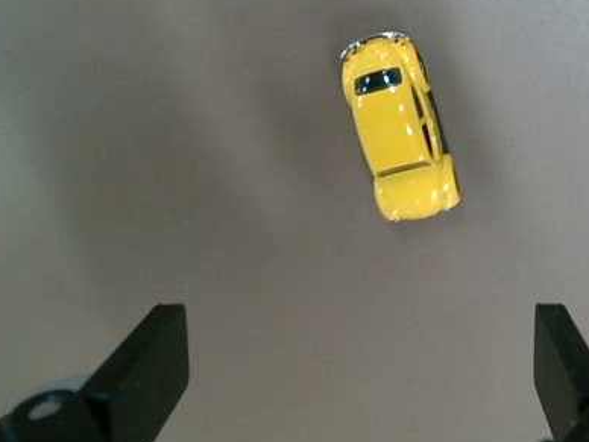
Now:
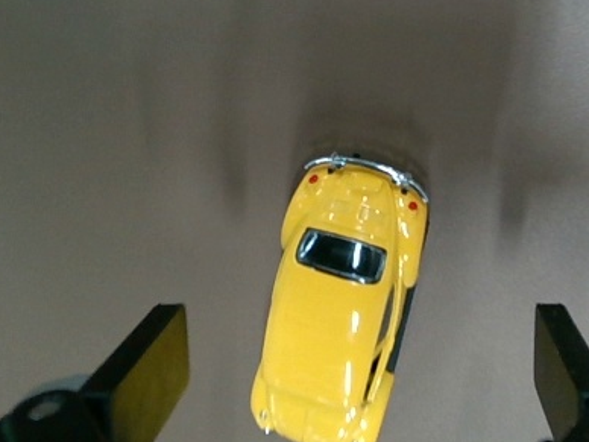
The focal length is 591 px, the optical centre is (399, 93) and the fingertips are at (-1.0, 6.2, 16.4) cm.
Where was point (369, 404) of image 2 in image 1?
[440, 164]
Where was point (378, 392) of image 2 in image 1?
[442, 156]
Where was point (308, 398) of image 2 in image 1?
[401, 166]
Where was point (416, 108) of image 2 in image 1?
out of view
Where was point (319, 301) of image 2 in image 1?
[378, 107]
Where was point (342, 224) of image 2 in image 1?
[370, 66]
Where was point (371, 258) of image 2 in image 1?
[393, 74]
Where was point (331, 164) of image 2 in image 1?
[353, 49]
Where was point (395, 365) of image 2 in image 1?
[447, 146]
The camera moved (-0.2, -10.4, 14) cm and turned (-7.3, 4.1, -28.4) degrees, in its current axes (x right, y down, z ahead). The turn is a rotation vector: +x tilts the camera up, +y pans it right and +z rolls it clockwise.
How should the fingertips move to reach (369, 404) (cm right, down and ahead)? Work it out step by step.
Match in image 1: (440, 164)
Lens distortion: small
With the camera's turn undone = (440, 164) rotated by (7.3, -4.1, 28.4) degrees = (379, 92)
Disparity in y = 92 - 404 = -312 px
Pixels from centre = 92 - 93 = -1 px
Depth = (focal length * move down - pixels from centre * move ahead) / disparity = (591 * (-10.4) - (-1) * 14) / (-312) = (-6146.4 - (-14)) / (-312) = -6132.4 / (-312) = 19.7 cm
Right of the camera = (x - centre x) * depth / focal length = (369 - 399) * 19.7 / 591 = -1.0 cm
Down from the camera = (y - centre y) * depth / focal length = (404 - 93) * 19.7 / 591 = 10.4 cm
Offset = (right, down, depth) - fingertips = (-1.0, 10.4, 19.7) - (-1.0, 6.2, 16.4) = (0.0, 4.2, 3.3) cm
Is that point where the fingertips would close? no
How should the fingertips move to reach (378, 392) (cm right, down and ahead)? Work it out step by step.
Match in image 1: (442, 156)
Lens distortion: small
With the camera's turn undone = (442, 156) rotated by (7.3, -4.1, 28.4) degrees = (385, 86)
Disparity in y = 86 - 392 = -306 px
Pixels from centre = 86 - 93 = -7 px
Depth = (focal length * move down - pixels from centre * move ahead) / disparity = (591 * (-10.4) - (-7) * 14) / (-306) = (-6146.4 - (-98)) / (-306) = -6048.4 / (-306) = 19.8 cm
Right of the camera = (x - centre x) * depth / focal length = (378 - 399) * 19.8 / 591 = -0.7 cm
Down from the camera = (y - centre y) * depth / focal length = (392 - 93) * 19.8 / 591 = 10.0 cm
Offset = (right, down, depth) - fingertips = (-0.7, 10.0, 19.8) - (-1.0, 6.2, 16.4) = (0.3, 3.8, 3.4) cm
Is that point where the fingertips would close? no
